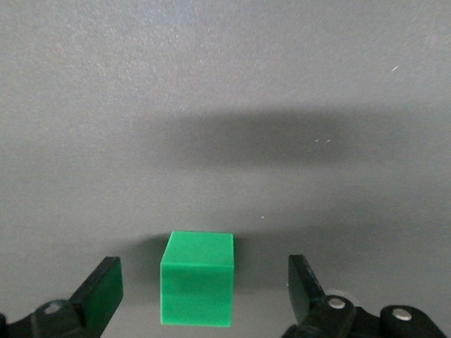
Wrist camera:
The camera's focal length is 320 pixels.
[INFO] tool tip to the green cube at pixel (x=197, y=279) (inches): 0.5
